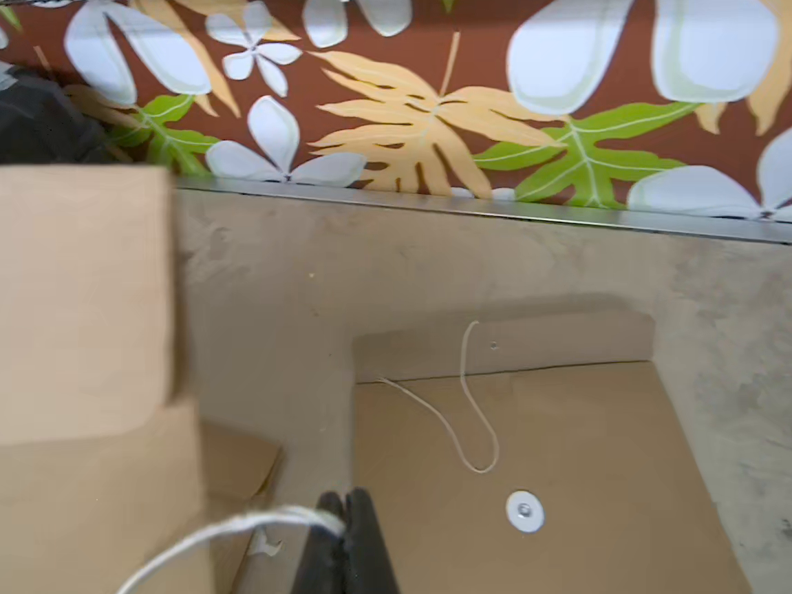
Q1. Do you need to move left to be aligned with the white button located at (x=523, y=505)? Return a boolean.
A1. False

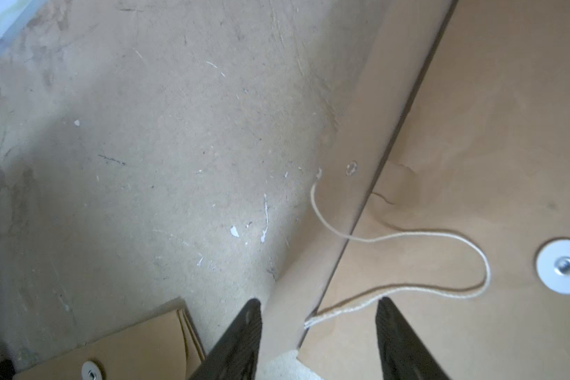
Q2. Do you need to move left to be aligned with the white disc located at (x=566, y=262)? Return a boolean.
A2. False

